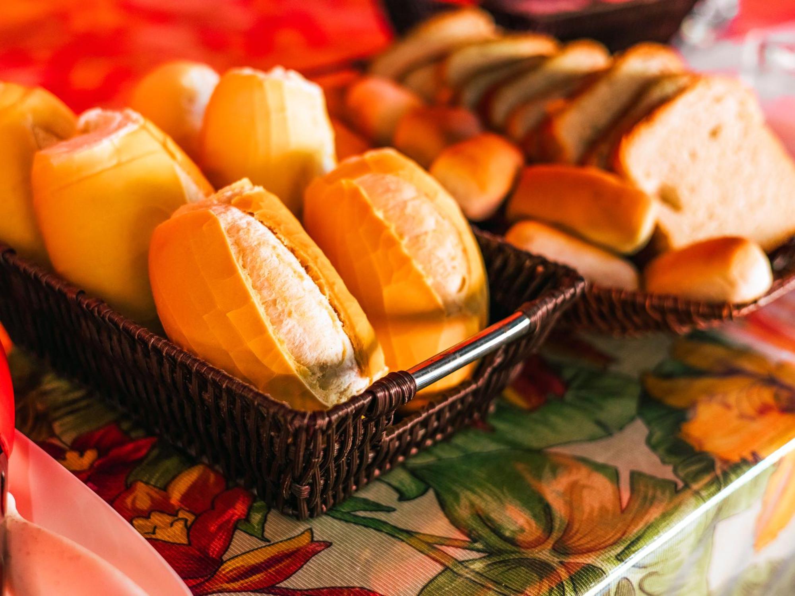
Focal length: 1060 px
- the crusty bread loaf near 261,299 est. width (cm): 6.7
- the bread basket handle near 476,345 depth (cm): 44.6
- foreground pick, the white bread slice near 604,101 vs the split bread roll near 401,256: split bread roll
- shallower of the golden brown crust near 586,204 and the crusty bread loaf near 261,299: crusty bread loaf
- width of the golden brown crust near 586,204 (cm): 3.8
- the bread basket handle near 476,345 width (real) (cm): 0.9
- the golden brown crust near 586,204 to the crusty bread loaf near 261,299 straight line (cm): 22.6
